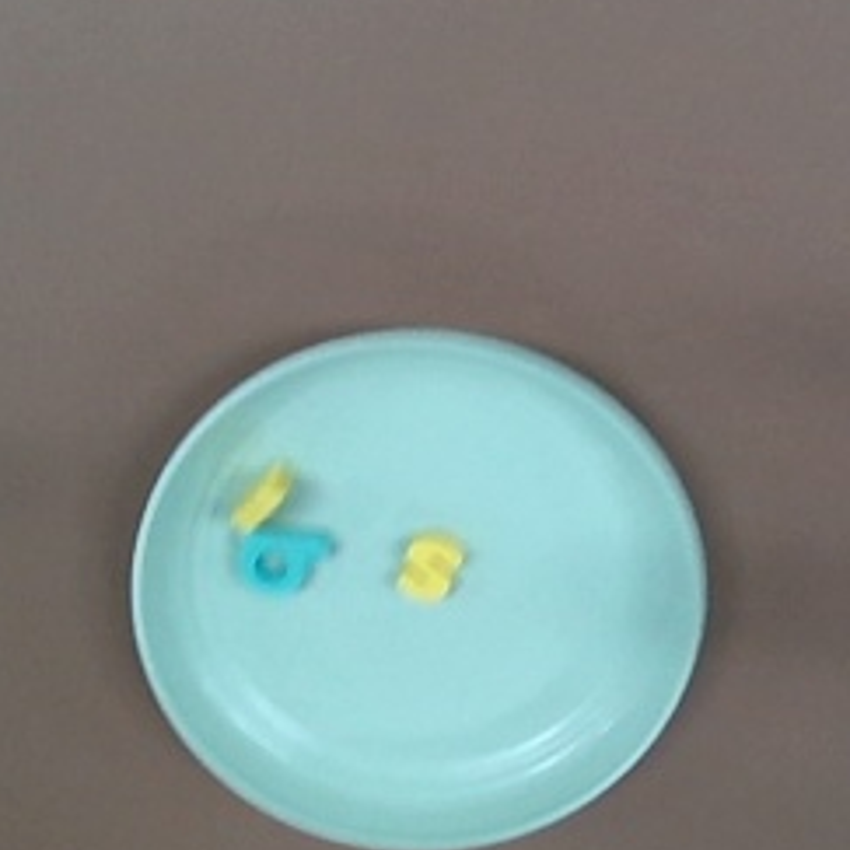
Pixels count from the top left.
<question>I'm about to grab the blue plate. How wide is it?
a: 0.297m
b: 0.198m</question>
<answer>b</answer>
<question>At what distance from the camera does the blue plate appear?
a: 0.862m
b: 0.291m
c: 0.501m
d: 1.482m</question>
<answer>c</answer>
